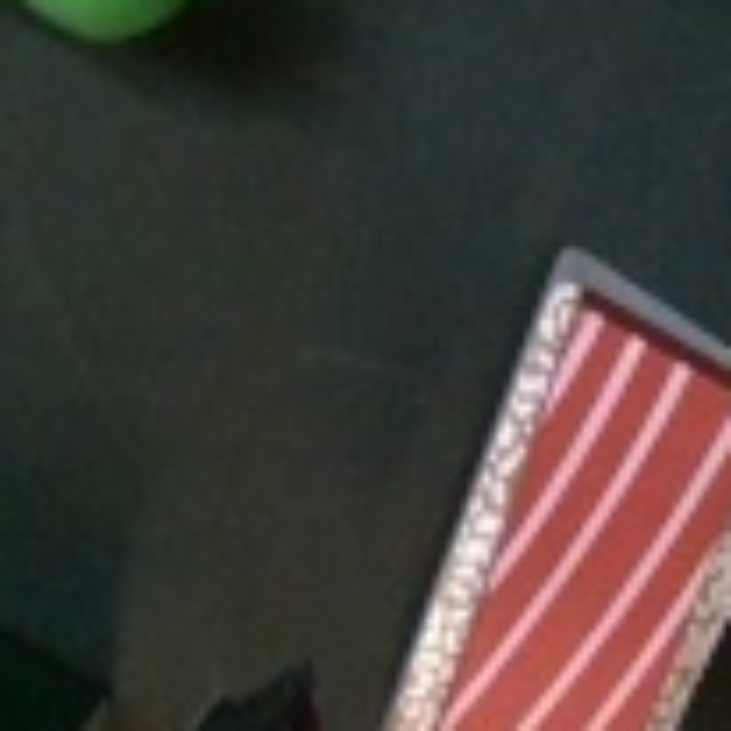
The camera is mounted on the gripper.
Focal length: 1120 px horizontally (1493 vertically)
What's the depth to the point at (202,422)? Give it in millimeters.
about 172 mm
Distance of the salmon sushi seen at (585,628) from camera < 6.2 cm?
no
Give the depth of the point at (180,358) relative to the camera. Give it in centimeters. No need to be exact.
about 17 cm
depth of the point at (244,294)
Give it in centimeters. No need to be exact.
about 17 cm
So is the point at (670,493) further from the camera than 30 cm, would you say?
no
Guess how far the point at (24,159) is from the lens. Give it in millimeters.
about 172 mm
